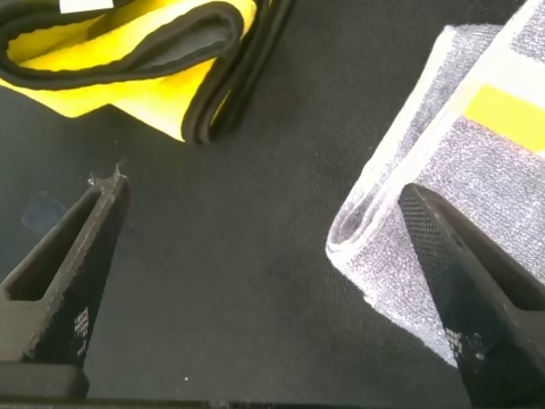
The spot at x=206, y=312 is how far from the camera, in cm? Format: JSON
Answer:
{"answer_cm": 25}
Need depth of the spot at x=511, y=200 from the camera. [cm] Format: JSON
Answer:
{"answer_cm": 18}
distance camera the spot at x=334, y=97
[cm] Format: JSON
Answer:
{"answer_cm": 22}
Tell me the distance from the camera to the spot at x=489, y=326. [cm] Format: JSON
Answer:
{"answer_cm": 9}
